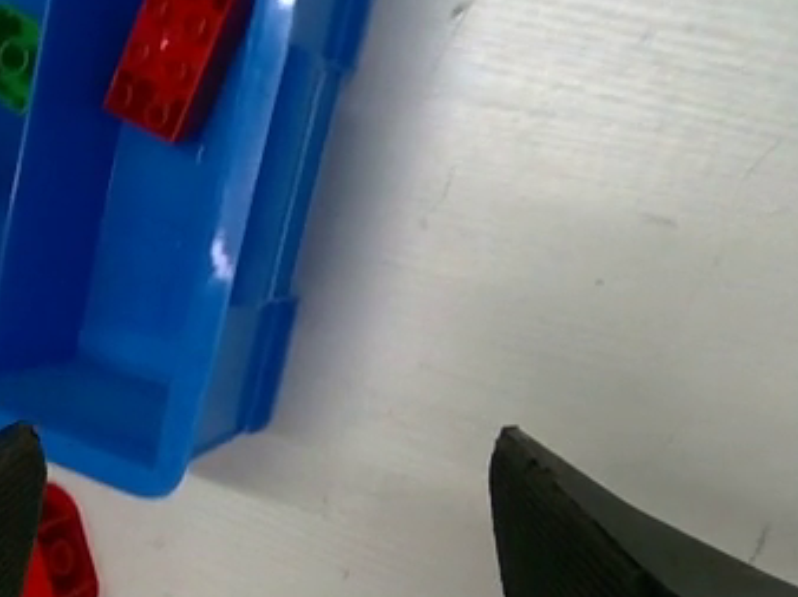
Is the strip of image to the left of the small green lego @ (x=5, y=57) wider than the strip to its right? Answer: no
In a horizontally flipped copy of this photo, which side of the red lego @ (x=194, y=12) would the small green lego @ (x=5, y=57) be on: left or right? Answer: right
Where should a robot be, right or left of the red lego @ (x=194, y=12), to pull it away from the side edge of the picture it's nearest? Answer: right
